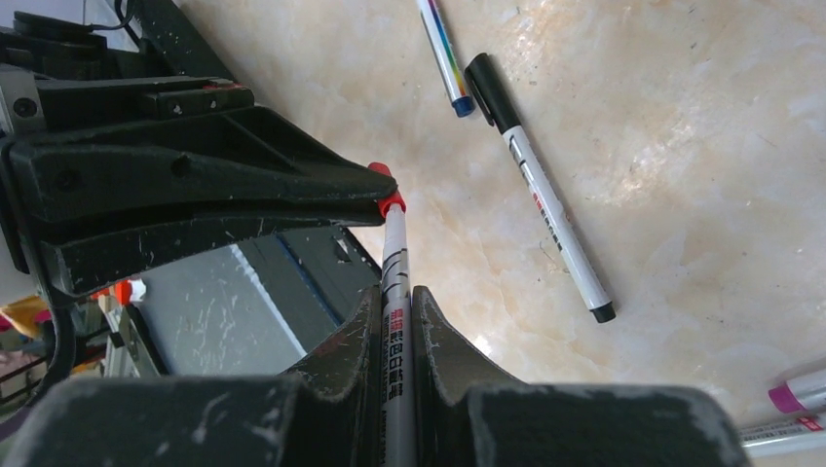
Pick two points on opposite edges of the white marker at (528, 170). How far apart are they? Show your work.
Actual size ≈ 14.0 cm
Opposite edges: (473, 60), (604, 322)
Size in pixels = √((604 − 473)² + (322 − 60)²) = 293 px
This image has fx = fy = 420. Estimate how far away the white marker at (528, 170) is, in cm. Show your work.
Distance from the camera = focal length × actual size ÷ size in pixels = 420 × 14.0 ÷ 293 = 20.1 cm
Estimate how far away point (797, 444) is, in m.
0.15
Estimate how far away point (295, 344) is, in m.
0.36
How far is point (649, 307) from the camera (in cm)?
18.5
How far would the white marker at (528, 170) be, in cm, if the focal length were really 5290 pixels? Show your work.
Distance from the camera = focal length × actual size ÷ size in pixels = 5290 × 14.0 ÷ 293 = 252.8 cm
